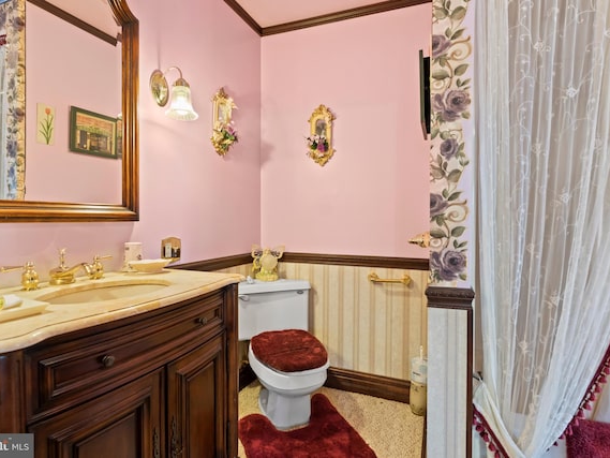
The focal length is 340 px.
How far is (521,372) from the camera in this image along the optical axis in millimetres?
1201

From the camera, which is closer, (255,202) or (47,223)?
(47,223)

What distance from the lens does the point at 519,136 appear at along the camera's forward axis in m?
1.17

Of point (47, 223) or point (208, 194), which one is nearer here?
point (47, 223)

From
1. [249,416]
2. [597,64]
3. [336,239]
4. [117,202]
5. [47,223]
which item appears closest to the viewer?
[597,64]

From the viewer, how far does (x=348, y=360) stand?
2.49 m

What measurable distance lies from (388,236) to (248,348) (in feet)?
4.16

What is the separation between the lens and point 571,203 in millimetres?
1131

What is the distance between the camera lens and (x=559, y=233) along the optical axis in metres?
1.15

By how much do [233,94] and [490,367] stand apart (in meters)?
2.19

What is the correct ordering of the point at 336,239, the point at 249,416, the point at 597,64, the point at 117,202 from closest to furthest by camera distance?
1. the point at 597,64
2. the point at 117,202
3. the point at 249,416
4. the point at 336,239

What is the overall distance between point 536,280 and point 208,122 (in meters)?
1.91

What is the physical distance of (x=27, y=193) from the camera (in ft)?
4.09

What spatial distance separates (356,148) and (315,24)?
99 centimetres

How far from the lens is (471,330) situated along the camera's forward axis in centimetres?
119

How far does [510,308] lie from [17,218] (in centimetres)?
175

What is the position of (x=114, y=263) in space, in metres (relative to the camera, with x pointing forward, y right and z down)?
(1.56, -0.88, 0.16)

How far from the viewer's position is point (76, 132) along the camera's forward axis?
142 cm

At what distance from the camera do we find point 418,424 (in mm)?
2070

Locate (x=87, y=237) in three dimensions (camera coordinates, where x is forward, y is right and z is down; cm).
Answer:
(144, -92, 4)

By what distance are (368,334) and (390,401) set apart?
456 mm

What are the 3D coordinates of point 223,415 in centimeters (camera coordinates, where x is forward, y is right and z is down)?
(144, -35, 79)
